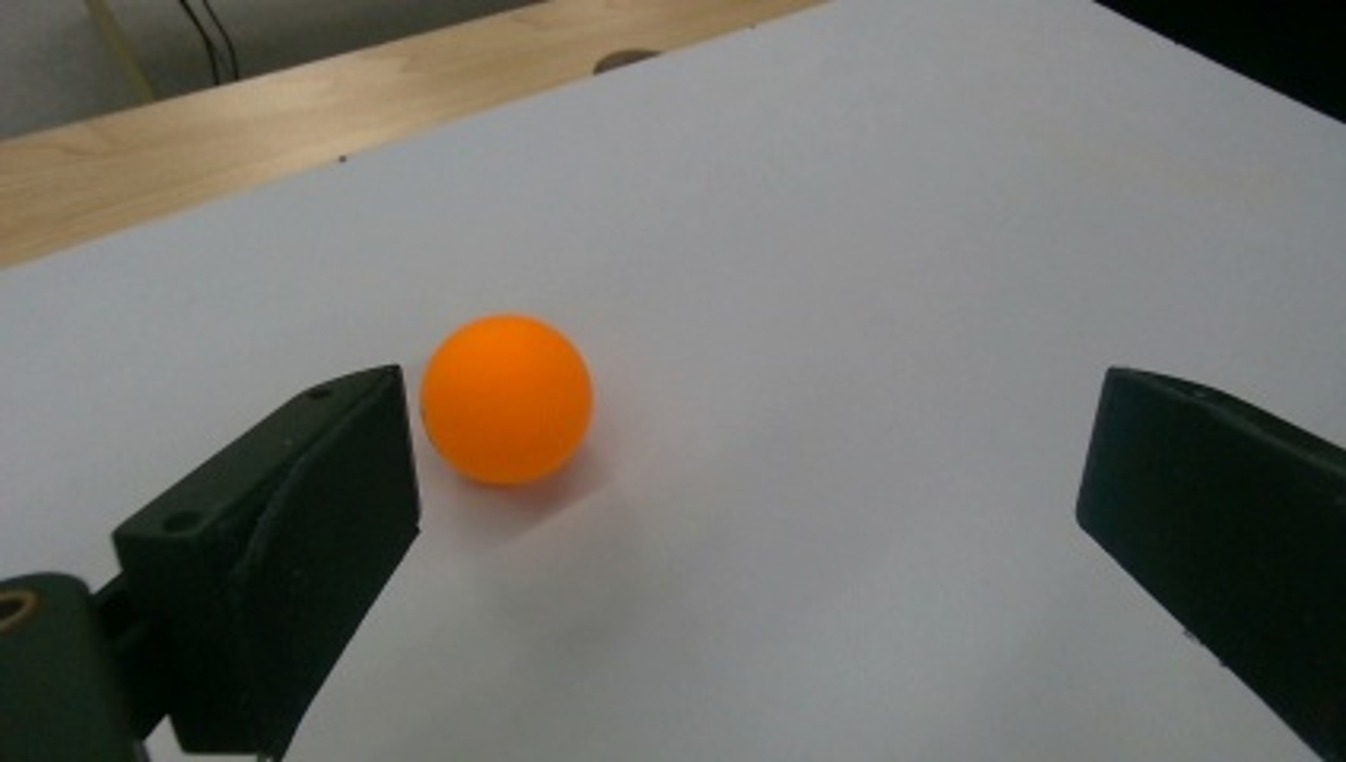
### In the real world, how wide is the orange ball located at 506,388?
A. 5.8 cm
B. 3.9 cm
B

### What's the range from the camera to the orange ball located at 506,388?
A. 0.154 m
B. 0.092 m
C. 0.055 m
A

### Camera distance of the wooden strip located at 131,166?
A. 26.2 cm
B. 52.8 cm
A

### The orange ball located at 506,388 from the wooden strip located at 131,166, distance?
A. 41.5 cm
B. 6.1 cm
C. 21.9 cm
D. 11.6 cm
C

